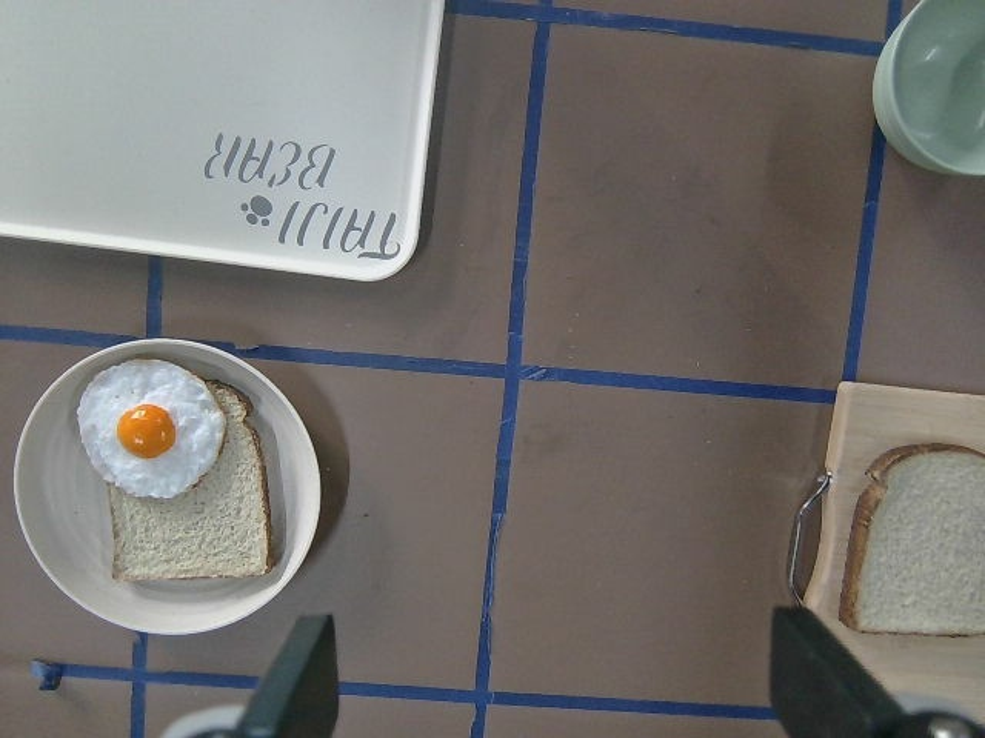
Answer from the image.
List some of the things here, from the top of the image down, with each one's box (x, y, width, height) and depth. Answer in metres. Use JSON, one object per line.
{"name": "white tray", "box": [0, 0, 443, 280], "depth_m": 0.470}
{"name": "light green bowl", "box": [873, 0, 112, 175], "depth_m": 0.471}
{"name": "white plate", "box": [14, 340, 306, 295], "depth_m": 0.480}
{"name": "fried egg", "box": [77, 360, 148, 138], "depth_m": 0.454}
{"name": "bread slice", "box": [109, 381, 163, 200], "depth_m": 0.478}
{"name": "wooden cutting board", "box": [805, 383, 180, 340], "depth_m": 0.513}
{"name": "bread slice", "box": [839, 444, 146, 191], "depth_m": 0.490}

